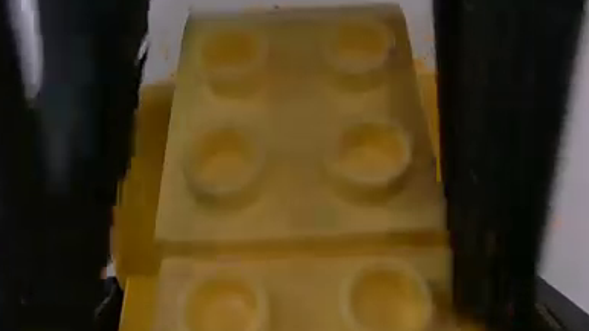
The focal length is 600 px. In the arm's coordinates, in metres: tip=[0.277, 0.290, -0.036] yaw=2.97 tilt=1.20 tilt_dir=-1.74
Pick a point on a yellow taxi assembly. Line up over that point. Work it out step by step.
Yellow taxi assembly: at (301, 177)
Spot straight below the gripper: (320, 310)
Gap right in the image ~ -0.002 m
Gap up in the image ~ 0.000 m
Image right, in the arm's axes = (cos(yaw), sin(yaw)) = (cos(2.97), sin(2.97)) = (-0.985, 0.171)
Image up, in the arm's axes = (-sin(yaw), cos(yaw)) = (-0.171, -0.985)
Move = gap right * image right + gap up * image up = -0.002 * (-0.985, 0.171) + 0.000 * (-0.171, -0.985) = (0.002, 0.000) m
Target = tip + move = (0.277, 0.290) + (0.002, 0.000) = (0.279, 0.290) m
Distance to move = sqrt(0.002**2 + 0.000**2) = 0.002 m
Already lined up (within 0.02 m)? 0.002 < 0.02, so yes
